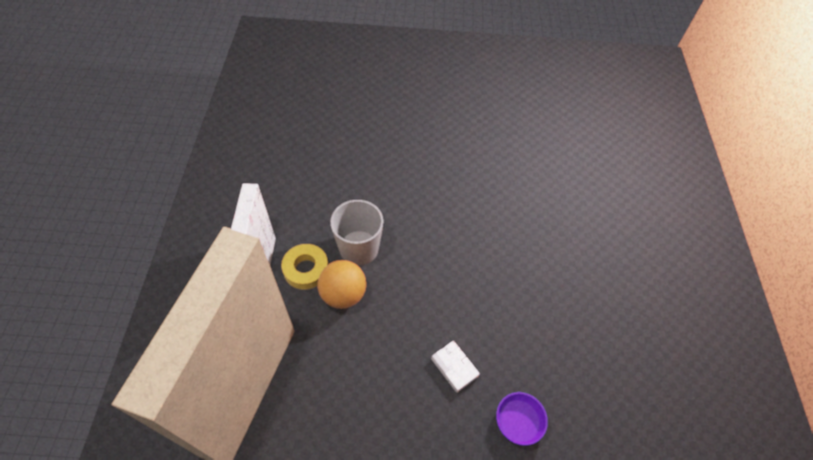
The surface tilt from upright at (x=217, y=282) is 90°.
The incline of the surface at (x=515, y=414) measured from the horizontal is 0°.
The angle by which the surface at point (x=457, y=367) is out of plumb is 90°.
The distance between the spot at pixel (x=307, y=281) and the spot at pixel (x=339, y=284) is 7.2 cm.
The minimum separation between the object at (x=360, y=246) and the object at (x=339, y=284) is 1.3 cm.
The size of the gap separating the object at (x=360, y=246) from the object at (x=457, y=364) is 17.0 cm.
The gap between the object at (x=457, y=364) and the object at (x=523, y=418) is 4.4 cm.
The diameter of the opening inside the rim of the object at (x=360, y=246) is 6.9 cm.
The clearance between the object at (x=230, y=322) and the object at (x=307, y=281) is 6.2 cm.
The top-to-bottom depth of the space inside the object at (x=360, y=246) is 7.1 cm.
